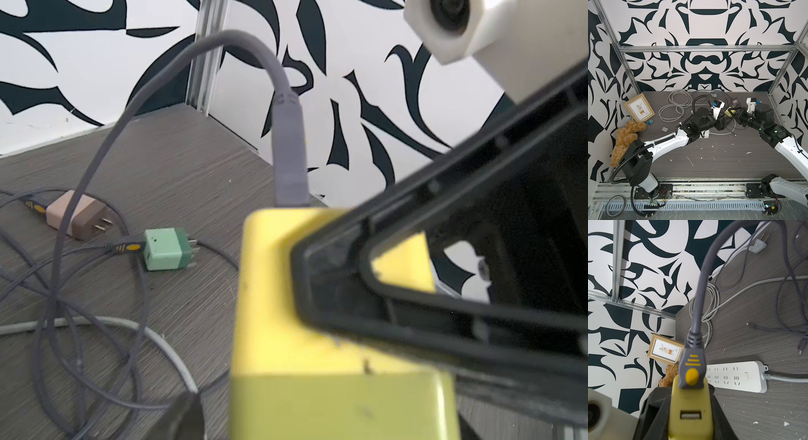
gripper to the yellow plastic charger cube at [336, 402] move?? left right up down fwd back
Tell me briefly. The move is 6mm right, 28mm up and 17mm back.
